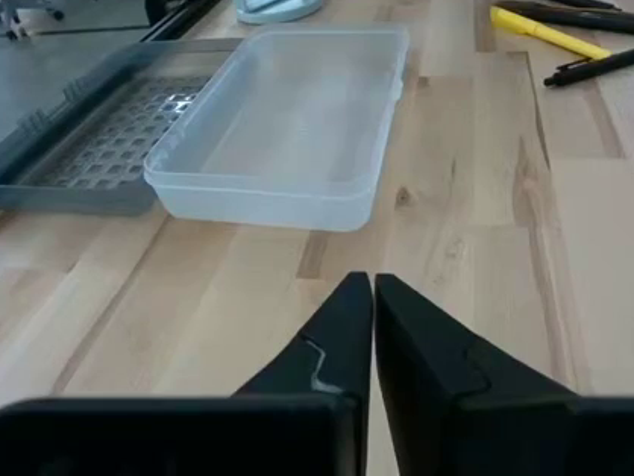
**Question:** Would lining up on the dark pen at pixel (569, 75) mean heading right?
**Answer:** Yes.

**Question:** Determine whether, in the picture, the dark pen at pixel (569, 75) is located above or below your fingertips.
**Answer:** Above.

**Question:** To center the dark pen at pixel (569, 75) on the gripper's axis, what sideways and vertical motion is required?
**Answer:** Right by 13.3 centimeters and up by 3.1 centimeters.

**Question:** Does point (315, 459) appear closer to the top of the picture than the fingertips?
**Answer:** No.

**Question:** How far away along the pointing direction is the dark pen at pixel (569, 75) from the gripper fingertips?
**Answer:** 20.2 centimeters.

